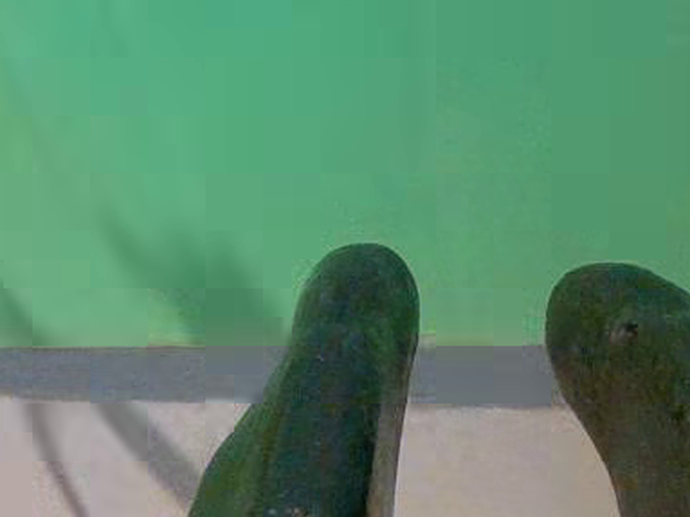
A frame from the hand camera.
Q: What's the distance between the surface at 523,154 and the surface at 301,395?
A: ~15 centimetres
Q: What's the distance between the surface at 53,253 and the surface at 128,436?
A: ~12 centimetres
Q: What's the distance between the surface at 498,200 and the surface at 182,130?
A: ~10 centimetres
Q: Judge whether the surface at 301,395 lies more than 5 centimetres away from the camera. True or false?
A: true
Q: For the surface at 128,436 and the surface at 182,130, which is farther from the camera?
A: the surface at 128,436
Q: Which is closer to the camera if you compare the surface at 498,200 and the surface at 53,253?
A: the surface at 498,200
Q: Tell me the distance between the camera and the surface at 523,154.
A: ~20 centimetres
